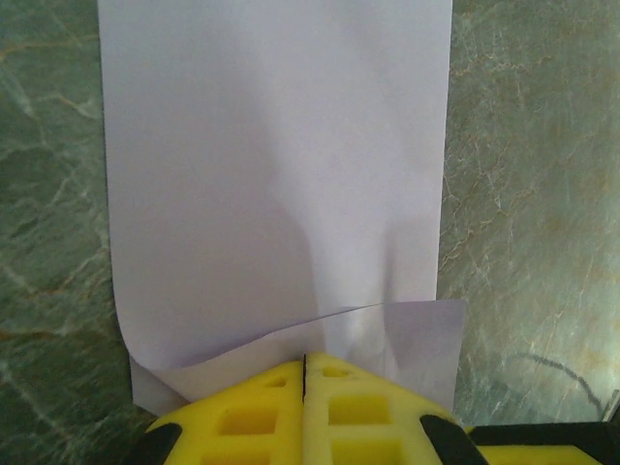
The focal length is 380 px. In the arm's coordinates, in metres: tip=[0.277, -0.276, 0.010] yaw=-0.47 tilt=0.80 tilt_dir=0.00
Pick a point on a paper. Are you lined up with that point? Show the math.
Paper: pixel (274, 126)
Spot straight below the gripper: (304, 371)
Error right in the image: about -0.008 m
Error up in the image: about 0.059 m
Image right, in the arm's axes = (cos(yaw), sin(yaw)) = (cos(-0.47), sin(-0.47)) = (0.892, -0.453)
Image up, in the arm's axes = (-sin(yaw), cos(yaw)) = (0.453, 0.892)
Move = error right * image right + error up * image up = -0.008 * (0.892, -0.453) + 0.059 * (0.453, 0.892) = (0.020, 0.056) m
Target = tip + move = (0.277, -0.276) + (0.020, 0.056) = (0.297, -0.220) m
Length of the move = sqrt(0.020^2 + 0.056^2) = 0.059 m
Lined up (within 0.02 m)? 0.059 >= 0.02, so no
